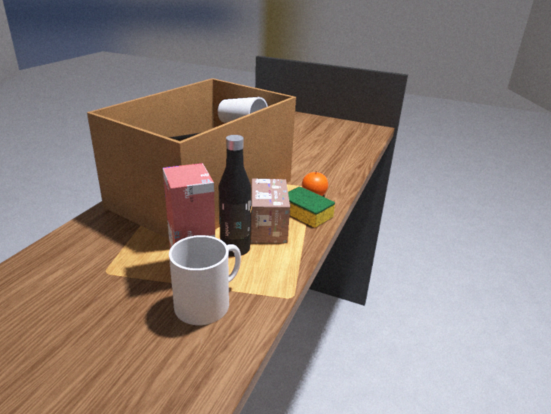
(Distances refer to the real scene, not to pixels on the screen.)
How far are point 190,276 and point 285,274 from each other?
0.725ft

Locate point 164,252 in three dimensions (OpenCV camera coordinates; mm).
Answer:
(-216, 88, 852)

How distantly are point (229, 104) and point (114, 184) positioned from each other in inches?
12.84

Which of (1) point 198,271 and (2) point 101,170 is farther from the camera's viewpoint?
(2) point 101,170

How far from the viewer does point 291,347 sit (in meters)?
1.72

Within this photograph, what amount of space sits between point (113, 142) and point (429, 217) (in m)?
2.15

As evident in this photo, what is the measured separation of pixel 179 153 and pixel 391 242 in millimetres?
1820

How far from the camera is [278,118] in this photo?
3.289 ft

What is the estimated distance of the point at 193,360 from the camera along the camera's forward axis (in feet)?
2.08

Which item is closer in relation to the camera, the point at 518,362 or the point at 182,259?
the point at 182,259

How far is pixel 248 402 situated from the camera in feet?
4.92

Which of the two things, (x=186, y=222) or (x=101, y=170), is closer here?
(x=186, y=222)

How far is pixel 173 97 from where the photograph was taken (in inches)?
41.64

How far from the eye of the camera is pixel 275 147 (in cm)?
103.1

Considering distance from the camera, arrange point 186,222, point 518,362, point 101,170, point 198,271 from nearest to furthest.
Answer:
point 198,271, point 186,222, point 101,170, point 518,362

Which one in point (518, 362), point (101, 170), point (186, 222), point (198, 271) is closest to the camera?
point (198, 271)

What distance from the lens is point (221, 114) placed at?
106.4 cm

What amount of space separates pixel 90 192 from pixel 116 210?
6.331 feet

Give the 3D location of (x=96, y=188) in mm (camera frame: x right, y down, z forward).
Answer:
(-1130, -115, 2765)

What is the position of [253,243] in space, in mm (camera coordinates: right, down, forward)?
(-44, 74, 892)

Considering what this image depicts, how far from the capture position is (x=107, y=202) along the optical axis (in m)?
0.97

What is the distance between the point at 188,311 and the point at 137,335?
0.08 m

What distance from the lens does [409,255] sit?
2281 mm
